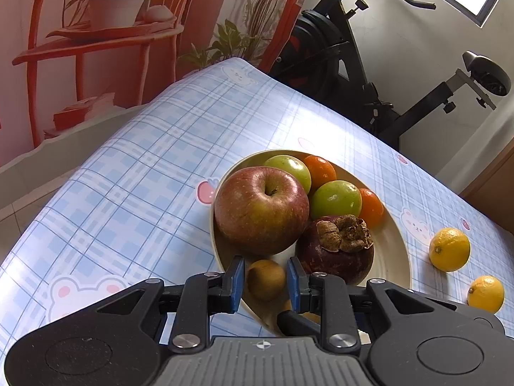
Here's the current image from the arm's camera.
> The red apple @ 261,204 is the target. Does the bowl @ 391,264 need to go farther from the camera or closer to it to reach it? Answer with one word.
Closer
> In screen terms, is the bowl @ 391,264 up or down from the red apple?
Down
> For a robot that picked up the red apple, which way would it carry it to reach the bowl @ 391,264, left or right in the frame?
Right
